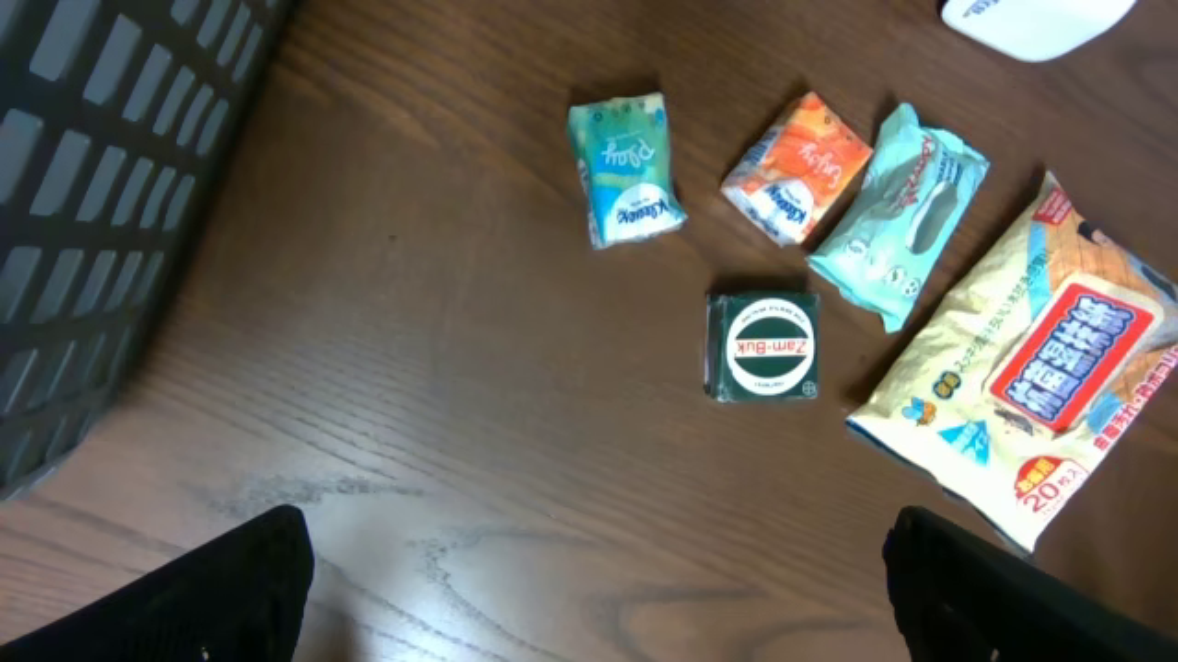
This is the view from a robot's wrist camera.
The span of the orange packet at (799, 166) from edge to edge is 7 centimeters.
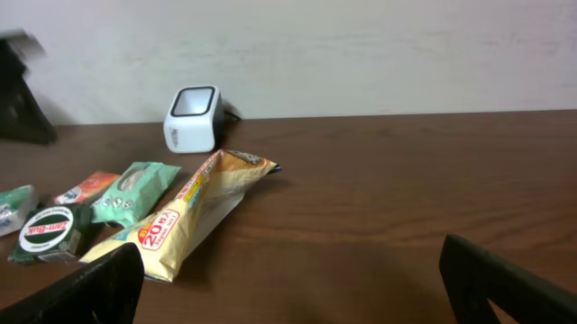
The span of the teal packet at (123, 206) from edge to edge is 6 centimeters.
